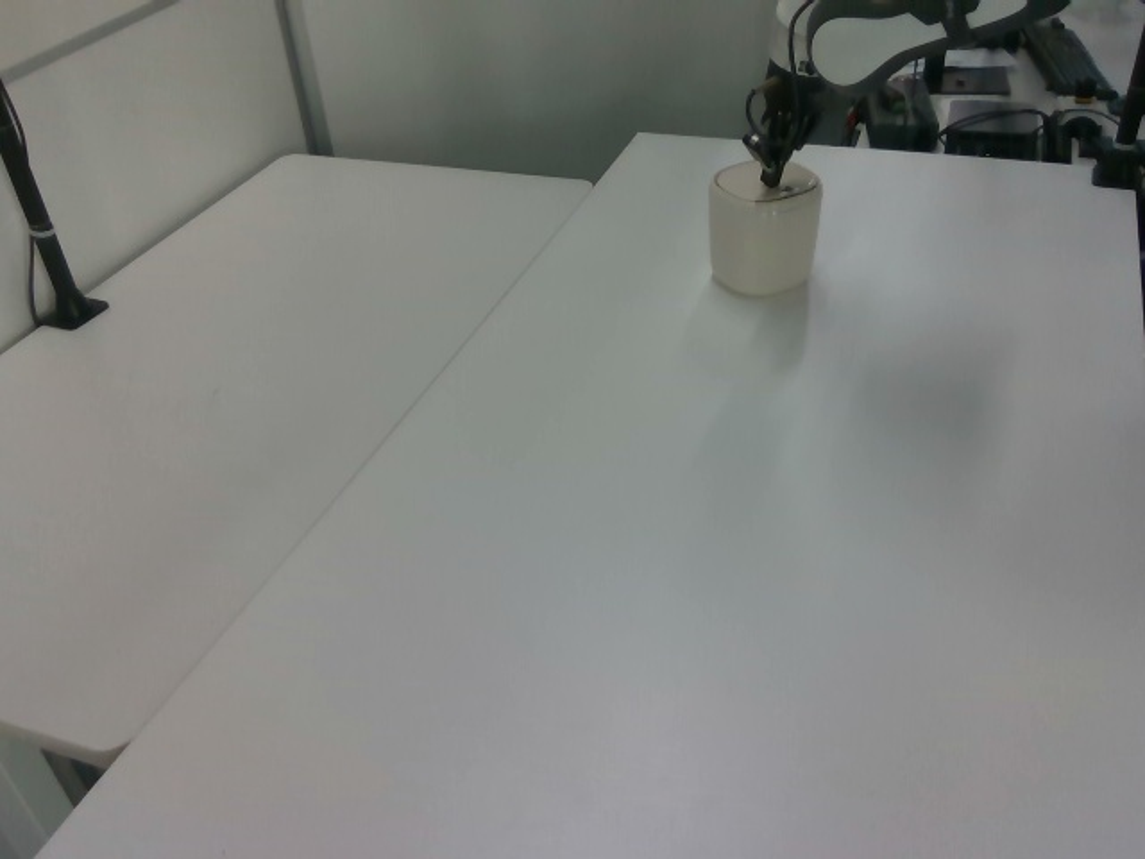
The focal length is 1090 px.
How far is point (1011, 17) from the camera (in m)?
0.965
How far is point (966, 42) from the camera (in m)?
0.999
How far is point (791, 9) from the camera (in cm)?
117.0
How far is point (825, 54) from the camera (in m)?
1.069
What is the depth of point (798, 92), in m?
1.234
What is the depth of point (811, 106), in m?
1.251
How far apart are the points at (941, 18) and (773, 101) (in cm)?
28.4
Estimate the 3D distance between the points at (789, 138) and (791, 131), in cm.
1.5
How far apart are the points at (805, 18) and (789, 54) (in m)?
0.045
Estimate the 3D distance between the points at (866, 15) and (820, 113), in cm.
29.8
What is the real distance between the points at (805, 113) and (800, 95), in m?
0.027
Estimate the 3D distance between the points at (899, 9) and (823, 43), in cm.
7.9
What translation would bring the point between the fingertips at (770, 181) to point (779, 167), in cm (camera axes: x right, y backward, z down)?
0.5, 3.4, -1.0
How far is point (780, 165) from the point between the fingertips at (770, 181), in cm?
3.7
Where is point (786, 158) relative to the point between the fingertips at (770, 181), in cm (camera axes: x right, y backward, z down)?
1.3, 3.8, -2.0
